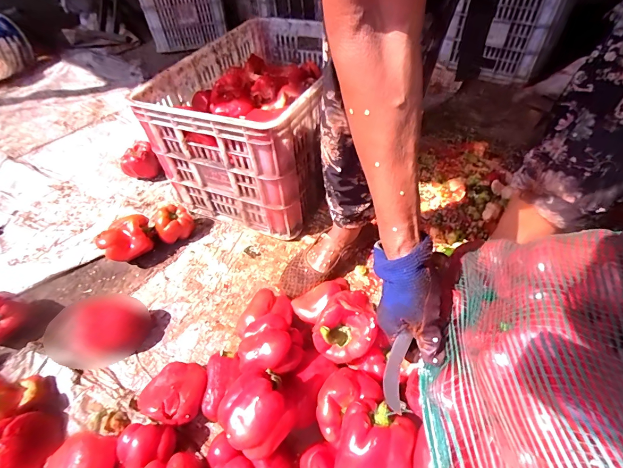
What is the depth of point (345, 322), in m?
0.478
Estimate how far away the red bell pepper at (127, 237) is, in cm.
74.5
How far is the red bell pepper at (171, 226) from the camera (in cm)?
78.0
